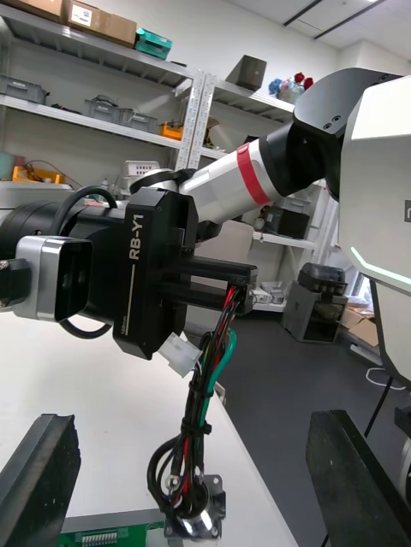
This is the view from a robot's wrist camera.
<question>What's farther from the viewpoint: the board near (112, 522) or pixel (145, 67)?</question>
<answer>Pixel (145, 67)</answer>
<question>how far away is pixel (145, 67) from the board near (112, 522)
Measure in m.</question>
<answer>3.00 m</answer>
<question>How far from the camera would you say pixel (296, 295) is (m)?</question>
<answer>3.62 m</answer>
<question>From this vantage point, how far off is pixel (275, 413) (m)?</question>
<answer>2.15 m</answer>
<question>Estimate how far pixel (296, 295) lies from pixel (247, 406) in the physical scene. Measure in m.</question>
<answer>1.75 m</answer>
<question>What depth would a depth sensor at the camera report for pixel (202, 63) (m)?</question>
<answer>2.93 m</answer>
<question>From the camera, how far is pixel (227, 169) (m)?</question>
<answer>0.46 m</answer>
